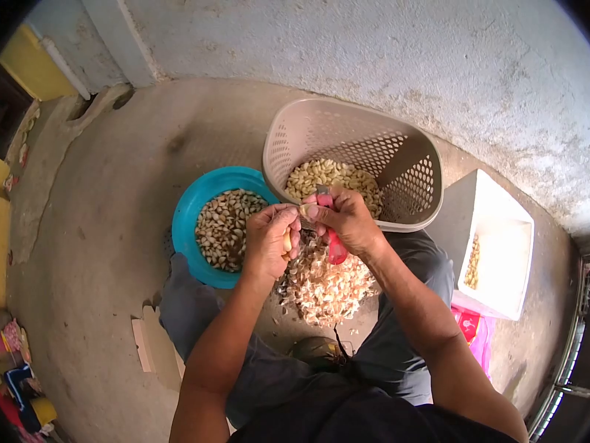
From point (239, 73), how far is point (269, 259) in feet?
3.56

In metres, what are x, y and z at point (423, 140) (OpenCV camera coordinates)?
(0.352, -0.228, 0.523)

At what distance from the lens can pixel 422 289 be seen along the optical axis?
31.3 cm

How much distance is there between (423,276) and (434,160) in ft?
1.12

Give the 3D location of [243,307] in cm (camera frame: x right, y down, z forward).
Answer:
(-7.9, 13.0, 32.0)

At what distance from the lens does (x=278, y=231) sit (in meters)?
0.34

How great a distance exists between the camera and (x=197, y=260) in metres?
0.70

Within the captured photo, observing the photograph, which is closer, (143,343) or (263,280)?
(263,280)

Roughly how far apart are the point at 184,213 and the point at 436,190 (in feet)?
2.57

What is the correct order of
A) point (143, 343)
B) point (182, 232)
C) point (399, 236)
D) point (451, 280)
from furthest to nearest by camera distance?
point (143, 343), point (182, 232), point (399, 236), point (451, 280)

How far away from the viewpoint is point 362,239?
0.33m

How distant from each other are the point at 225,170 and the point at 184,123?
0.46 meters

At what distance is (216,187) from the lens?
77.8 cm

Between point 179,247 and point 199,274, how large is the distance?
12.5cm

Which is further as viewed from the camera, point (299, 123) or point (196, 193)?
point (196, 193)

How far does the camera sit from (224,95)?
100.0 cm

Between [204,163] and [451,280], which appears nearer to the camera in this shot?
[451,280]

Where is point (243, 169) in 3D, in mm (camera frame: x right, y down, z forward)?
(-188, -193, 803)

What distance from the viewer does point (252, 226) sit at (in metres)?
0.35

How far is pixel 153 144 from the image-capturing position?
934 millimetres

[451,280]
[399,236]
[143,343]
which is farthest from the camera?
[143,343]

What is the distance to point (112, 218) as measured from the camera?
917mm

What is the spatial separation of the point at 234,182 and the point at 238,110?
476 millimetres
